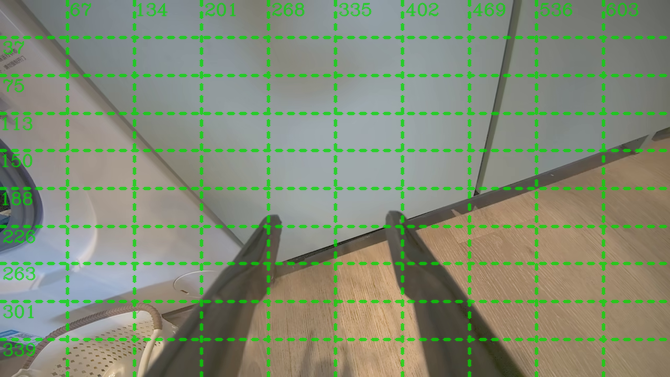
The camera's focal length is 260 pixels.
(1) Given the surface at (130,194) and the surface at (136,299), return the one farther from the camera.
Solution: surface at (136,299)
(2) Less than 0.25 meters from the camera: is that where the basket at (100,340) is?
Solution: No
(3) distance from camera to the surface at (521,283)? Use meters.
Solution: 0.441
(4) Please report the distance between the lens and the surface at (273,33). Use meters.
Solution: 0.227
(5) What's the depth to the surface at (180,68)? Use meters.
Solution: 0.228
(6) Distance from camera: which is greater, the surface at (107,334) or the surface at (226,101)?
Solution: surface at (107,334)
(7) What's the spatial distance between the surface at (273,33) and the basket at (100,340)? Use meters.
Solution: 0.626
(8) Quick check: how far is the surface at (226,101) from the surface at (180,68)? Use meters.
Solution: 0.048
